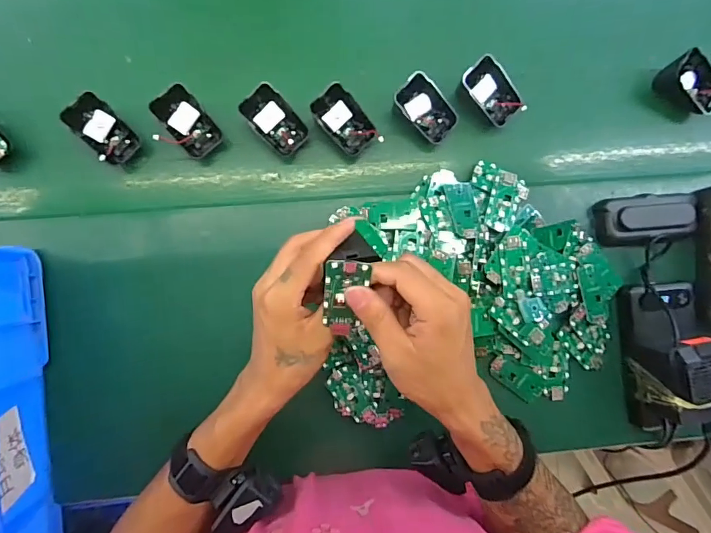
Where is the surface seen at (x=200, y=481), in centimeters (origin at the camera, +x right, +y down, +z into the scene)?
(-12.4, 17.3, 35.5)

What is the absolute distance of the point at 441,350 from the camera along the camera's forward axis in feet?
0.987

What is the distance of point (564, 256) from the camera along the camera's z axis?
0.480 m

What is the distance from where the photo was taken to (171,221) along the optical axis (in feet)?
1.533

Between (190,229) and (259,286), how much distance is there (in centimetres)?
17.4

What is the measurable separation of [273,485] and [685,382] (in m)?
0.391

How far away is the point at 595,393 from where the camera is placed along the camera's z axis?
1.640 ft

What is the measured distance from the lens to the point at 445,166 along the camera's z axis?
1.593ft

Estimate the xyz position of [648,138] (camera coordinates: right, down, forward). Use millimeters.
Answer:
(371, -162, 560)

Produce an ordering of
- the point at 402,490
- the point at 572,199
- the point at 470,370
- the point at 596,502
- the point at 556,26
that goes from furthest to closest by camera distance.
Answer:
the point at 596,502 > the point at 556,26 > the point at 572,199 > the point at 402,490 > the point at 470,370

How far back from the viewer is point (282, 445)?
0.511m

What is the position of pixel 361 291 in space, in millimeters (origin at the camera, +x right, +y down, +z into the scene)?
(5, 17, 314)

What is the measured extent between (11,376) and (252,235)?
0.253 metres

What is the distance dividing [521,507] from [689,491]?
26.25 inches

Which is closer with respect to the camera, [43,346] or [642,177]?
[43,346]

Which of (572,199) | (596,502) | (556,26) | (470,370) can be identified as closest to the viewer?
(470,370)

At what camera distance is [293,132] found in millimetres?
470

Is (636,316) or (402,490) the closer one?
(402,490)

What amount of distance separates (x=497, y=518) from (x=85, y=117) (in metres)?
0.547

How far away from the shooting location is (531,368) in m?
0.480

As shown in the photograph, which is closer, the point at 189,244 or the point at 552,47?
the point at 189,244

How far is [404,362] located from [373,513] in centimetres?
13.8

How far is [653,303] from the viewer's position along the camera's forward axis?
1.532 feet
